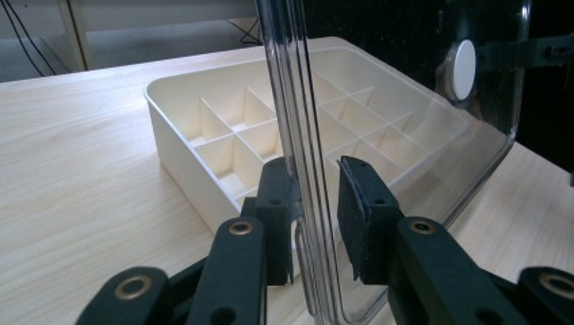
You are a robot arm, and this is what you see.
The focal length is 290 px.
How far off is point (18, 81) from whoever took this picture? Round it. 32 centimetres, roughly.
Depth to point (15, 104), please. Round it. Roughly 30 centimetres from the viewpoint.
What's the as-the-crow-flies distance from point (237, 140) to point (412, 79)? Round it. 15 centimetres or so.
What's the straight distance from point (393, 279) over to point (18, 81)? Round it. It's about 43 centimetres.
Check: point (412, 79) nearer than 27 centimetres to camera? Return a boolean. true
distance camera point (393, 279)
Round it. That's 8 centimetres.
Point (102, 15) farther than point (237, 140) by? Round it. Roughly 97 centimetres.
